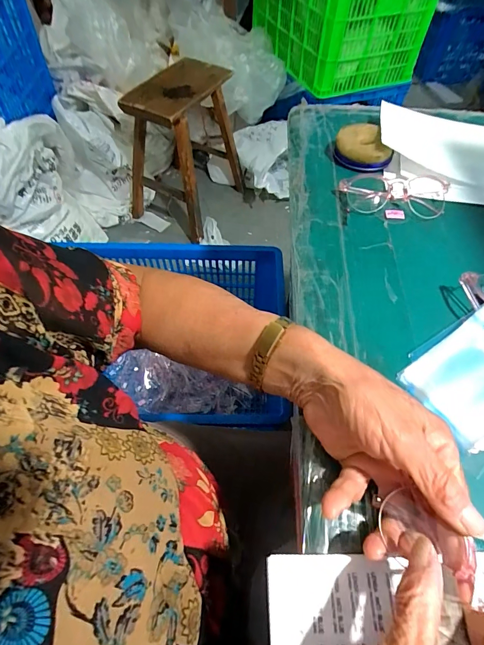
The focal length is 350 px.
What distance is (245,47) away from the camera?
118.9 centimetres

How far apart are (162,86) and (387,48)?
825 millimetres

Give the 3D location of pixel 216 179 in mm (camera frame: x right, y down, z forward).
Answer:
(-116, -652, 1608)

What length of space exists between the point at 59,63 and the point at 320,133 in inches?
51.87

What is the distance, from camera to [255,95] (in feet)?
4.325

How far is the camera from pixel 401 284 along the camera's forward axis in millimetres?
355

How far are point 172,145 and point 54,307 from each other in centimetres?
144.4

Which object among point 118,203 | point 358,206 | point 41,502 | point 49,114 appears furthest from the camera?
point 118,203

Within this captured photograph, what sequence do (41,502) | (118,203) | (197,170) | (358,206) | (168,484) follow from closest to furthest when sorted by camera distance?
1. (41,502)
2. (168,484)
3. (358,206)
4. (118,203)
5. (197,170)

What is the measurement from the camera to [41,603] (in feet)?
0.593

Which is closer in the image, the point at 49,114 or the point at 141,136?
the point at 49,114

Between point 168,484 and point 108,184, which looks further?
point 108,184

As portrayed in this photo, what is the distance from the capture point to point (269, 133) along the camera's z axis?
1389 mm

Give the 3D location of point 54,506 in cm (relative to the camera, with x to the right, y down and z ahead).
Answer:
(-10.7, 10.5, 20.2)

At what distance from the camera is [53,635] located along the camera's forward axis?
0.589ft

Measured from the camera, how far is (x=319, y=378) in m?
0.233

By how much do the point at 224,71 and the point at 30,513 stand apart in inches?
56.08

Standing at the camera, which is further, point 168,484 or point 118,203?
point 118,203

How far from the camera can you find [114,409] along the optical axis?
11.06 inches

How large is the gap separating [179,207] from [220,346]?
1278mm

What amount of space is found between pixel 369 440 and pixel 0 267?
0.236 m

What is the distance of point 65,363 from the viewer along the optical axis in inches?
9.91

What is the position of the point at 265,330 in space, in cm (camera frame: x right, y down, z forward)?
(1.8, 0.6, 26.9)
